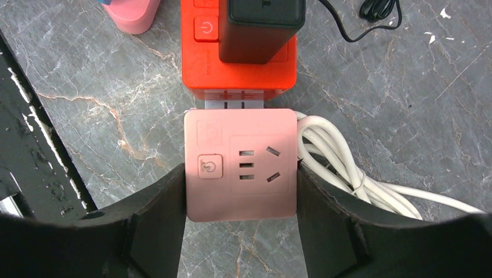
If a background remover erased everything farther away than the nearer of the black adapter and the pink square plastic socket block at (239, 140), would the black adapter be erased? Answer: no
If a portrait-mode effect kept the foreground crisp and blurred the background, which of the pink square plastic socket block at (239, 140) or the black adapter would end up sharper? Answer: the black adapter
